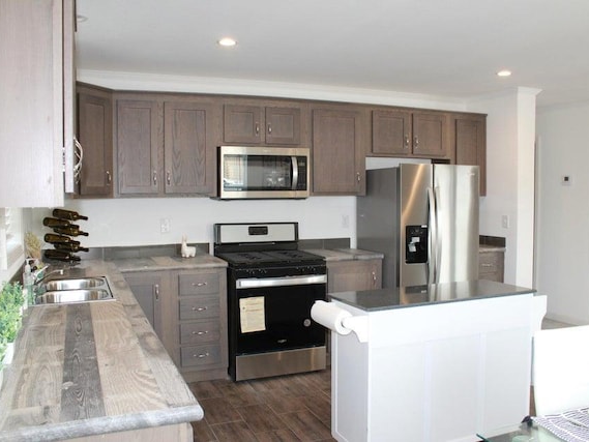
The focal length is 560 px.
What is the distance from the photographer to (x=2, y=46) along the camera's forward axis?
4.54 ft

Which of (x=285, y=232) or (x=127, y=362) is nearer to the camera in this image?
(x=127, y=362)

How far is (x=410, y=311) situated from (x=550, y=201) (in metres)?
4.17

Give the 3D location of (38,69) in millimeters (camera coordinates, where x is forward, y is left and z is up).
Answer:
(1408, 640, 379)

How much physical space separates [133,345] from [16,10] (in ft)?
3.58

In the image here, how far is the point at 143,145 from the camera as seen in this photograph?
4.23 m

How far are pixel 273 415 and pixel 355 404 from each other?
984 mm

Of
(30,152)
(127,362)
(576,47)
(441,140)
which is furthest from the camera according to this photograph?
(441,140)

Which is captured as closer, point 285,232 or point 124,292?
point 124,292

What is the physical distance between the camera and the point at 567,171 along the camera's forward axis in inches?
234

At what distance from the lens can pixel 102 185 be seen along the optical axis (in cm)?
406

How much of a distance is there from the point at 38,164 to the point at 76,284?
2.20 m

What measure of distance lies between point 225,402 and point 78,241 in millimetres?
1616

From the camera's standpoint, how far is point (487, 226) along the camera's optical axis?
5.46 metres

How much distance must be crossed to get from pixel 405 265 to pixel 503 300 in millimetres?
1595

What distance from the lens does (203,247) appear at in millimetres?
4719

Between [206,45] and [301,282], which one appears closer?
[206,45]

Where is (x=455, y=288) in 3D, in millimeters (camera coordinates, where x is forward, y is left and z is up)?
(3083, -899, -375)

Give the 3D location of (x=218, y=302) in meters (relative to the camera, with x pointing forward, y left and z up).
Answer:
(4.22, 0.57, -0.62)

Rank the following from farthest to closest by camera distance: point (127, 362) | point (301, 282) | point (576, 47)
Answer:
1. point (301, 282)
2. point (576, 47)
3. point (127, 362)

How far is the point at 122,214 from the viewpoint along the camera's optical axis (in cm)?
450

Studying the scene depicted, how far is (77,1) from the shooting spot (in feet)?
9.14

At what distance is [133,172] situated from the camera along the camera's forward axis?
4.22 m
